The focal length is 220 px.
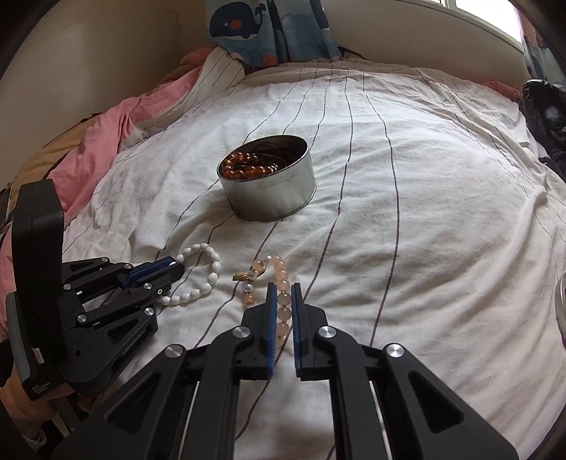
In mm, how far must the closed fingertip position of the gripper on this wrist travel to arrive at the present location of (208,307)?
65

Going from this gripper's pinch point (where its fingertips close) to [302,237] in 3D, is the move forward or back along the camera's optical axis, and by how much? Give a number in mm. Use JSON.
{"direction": "forward", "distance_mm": 52}

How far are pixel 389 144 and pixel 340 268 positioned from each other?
20.2cm

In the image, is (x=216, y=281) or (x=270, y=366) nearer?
(x=270, y=366)

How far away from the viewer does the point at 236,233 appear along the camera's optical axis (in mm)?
194

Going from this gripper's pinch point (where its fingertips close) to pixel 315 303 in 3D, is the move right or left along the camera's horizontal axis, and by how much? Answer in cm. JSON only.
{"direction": "right", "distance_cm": 2.0}

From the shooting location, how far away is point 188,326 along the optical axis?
14.3cm

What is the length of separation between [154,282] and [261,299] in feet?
0.29

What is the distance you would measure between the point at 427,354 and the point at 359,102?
1.695 ft

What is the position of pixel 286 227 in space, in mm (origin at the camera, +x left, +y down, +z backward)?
(-2, -9, -191)

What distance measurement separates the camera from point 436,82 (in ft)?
1.49

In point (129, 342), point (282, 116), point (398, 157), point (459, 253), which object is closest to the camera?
point (129, 342)

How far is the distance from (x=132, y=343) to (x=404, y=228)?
0.692 ft

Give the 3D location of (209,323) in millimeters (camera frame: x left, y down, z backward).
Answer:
(54, 63, -143)

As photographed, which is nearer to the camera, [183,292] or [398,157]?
[183,292]

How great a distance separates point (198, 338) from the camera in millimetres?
136

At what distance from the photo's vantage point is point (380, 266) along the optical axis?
146 millimetres

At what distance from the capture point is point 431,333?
10.8cm

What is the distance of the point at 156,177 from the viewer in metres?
0.27

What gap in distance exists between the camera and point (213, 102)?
0.57m

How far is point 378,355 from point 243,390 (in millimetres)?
87

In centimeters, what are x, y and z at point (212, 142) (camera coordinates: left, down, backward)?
(12.0, -15.9, -32.7)

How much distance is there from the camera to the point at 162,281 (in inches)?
6.18

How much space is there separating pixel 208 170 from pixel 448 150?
34.1 centimetres

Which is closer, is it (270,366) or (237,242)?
(270,366)

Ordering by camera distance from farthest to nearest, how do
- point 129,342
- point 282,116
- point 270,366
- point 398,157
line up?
point 282,116 > point 398,157 > point 129,342 > point 270,366

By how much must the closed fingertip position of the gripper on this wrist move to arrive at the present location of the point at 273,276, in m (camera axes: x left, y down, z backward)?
(0.009, -0.007, -0.033)
